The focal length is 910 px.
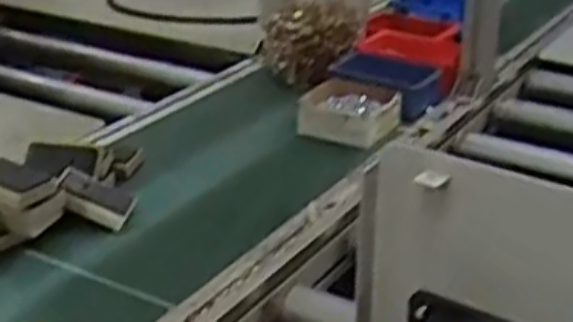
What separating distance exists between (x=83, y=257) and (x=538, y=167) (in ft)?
1.997

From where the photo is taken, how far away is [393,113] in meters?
1.156

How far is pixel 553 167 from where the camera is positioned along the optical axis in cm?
115.0

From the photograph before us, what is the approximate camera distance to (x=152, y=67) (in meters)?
1.432

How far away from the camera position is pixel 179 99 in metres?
1.283

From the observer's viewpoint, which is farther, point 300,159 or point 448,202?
point 300,159

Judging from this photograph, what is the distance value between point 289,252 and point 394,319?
516mm

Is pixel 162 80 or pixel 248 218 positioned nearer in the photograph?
pixel 248 218

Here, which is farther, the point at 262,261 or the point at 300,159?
the point at 300,159

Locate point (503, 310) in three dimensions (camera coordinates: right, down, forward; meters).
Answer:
(0.094, 0.065, 0.392)

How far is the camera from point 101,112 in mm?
1227

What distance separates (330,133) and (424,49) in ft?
0.959

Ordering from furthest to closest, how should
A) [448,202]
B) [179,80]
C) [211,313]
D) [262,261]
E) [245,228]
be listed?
1. [179,80]
2. [245,228]
3. [262,261]
4. [211,313]
5. [448,202]

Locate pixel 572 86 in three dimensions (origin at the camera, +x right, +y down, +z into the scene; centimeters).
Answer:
(41.8, -10.9, 132.2)

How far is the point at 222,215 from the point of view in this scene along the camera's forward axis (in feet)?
3.316

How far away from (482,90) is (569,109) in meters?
0.126

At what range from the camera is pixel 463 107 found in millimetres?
1272

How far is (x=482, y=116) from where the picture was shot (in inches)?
50.46

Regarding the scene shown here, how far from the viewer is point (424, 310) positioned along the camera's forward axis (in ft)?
1.296

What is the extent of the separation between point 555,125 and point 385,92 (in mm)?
261

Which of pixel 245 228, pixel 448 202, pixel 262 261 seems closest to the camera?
pixel 448 202

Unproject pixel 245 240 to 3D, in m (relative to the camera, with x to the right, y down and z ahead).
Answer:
(-0.046, 0.088, 1.014)

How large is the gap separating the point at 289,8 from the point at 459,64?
25.5 centimetres
